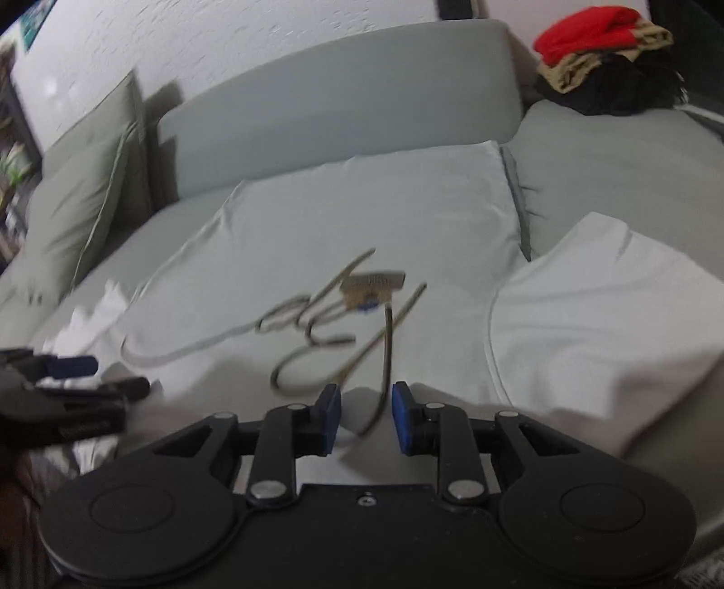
So is the surface at (531,189) further from the camera than 500 mm, would you say?
1) Yes 2) No
=> 2) No
I want to know how far the surface at (507,80) is from the camera.
1) 410 mm 2) 276 mm
=> 1) 410 mm
Roughly how much farther back than the surface at (238,330) is the surface at (181,108)?
1) 104 mm 2) 202 mm 3) 395 mm 4) 773 mm
=> 3) 395 mm
